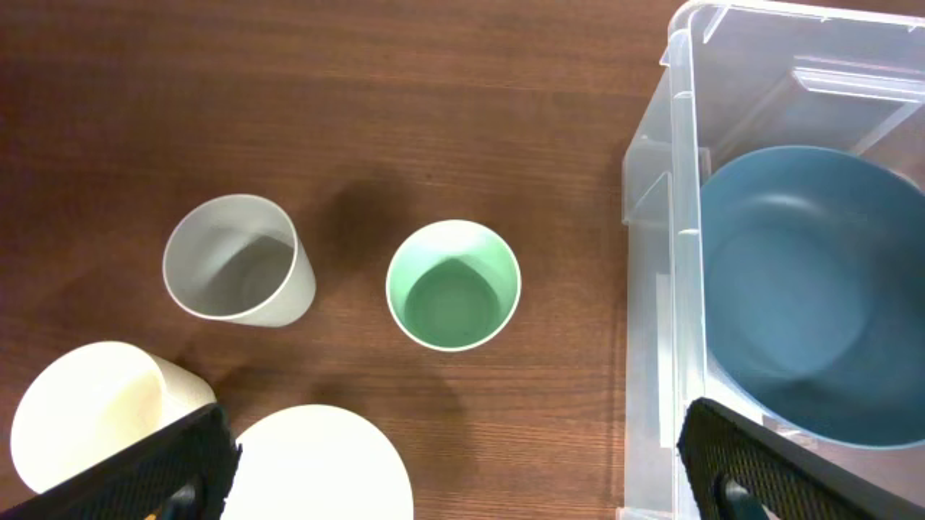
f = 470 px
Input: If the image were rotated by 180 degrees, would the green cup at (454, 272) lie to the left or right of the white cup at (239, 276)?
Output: left
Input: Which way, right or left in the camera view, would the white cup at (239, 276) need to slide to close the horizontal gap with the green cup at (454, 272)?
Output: right
